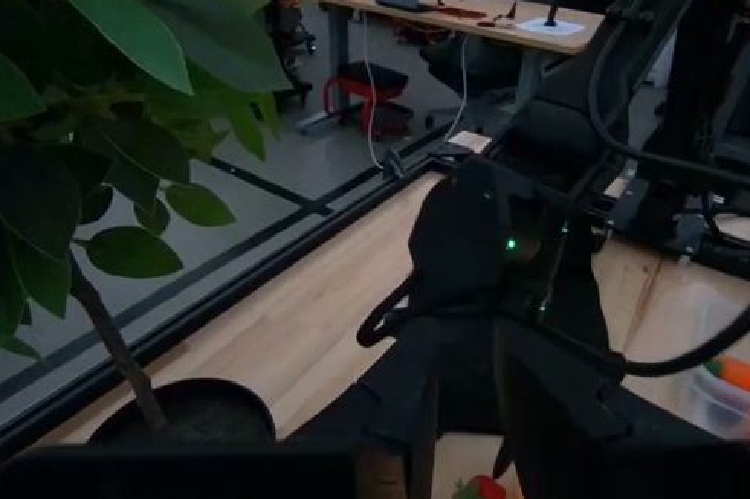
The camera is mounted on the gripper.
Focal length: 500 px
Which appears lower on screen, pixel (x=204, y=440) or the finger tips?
In the shot, pixel (x=204, y=440) appears lower than the finger tips.
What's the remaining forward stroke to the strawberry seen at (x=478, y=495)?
Looks like 21 centimetres.
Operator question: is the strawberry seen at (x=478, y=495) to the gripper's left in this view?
No.
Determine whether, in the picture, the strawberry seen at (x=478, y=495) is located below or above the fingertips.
The strawberry seen at (x=478, y=495) appears below the fingertips in the picture.
